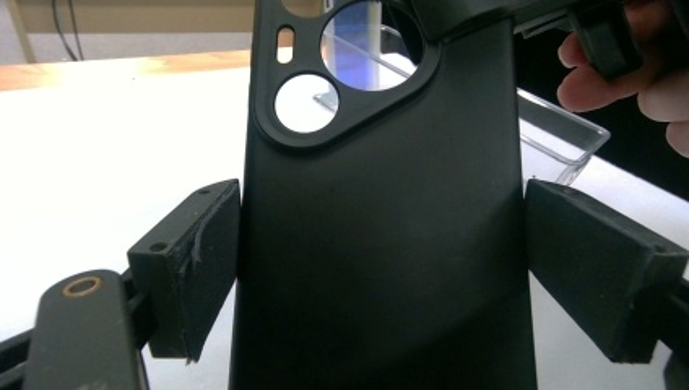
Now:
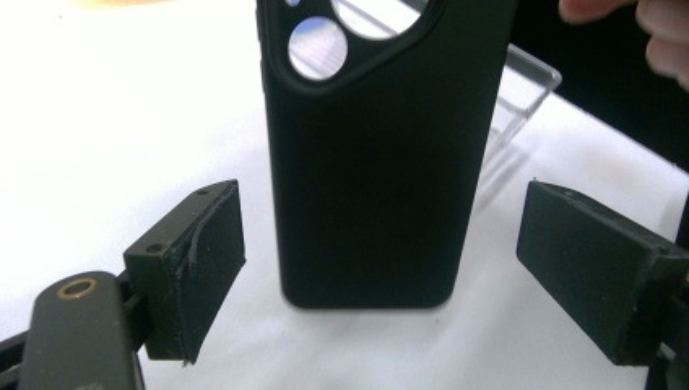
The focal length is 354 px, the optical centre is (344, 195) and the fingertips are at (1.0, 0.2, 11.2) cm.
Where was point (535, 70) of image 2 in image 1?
[581, 126]
